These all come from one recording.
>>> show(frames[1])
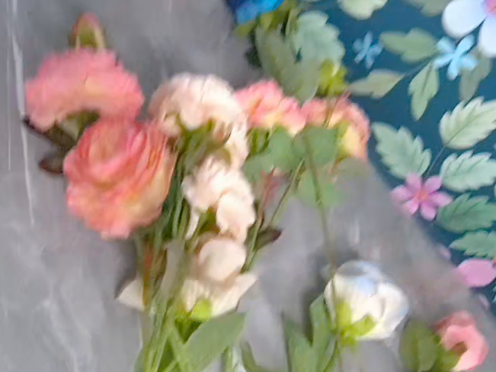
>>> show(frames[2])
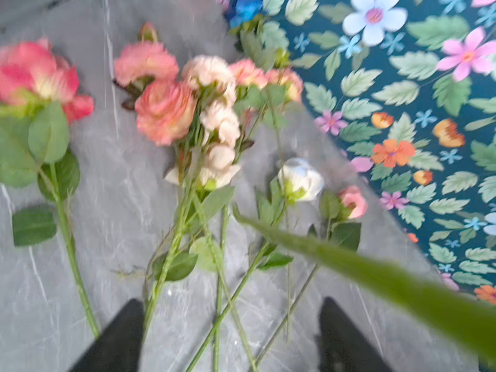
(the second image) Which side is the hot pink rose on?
left
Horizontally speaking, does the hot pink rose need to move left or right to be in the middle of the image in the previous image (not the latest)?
right
